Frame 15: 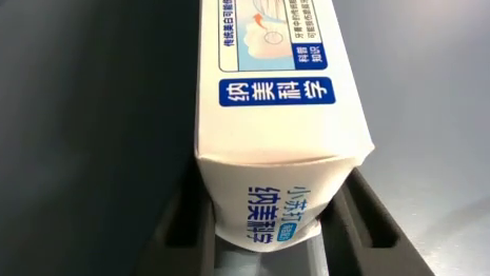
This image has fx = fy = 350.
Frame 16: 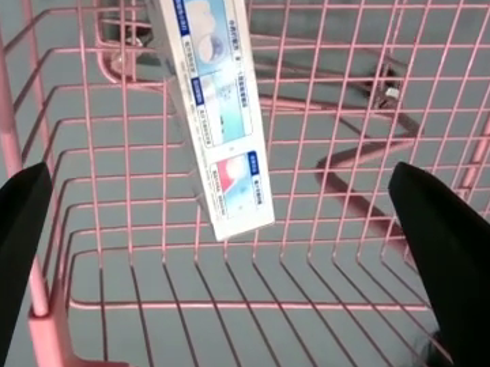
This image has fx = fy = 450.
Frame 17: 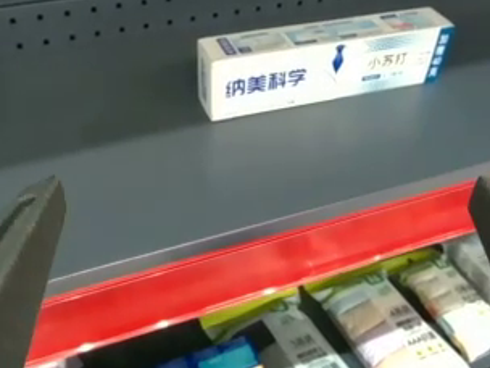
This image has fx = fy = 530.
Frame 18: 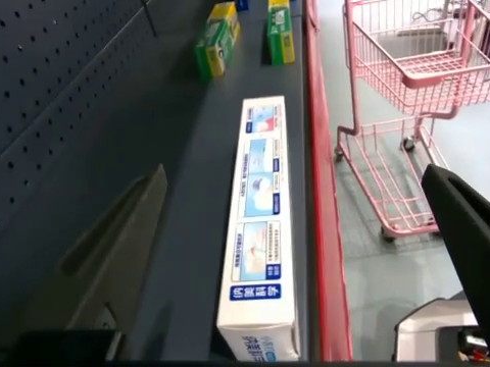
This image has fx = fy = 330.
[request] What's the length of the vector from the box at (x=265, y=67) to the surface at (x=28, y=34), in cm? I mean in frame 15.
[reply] 18.3cm.
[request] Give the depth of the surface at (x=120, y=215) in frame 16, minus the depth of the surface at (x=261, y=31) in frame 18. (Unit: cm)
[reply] 29.9cm.
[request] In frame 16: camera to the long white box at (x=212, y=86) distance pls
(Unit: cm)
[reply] 23.1cm.
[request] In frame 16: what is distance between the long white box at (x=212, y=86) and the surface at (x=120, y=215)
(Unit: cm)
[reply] 75.7cm.
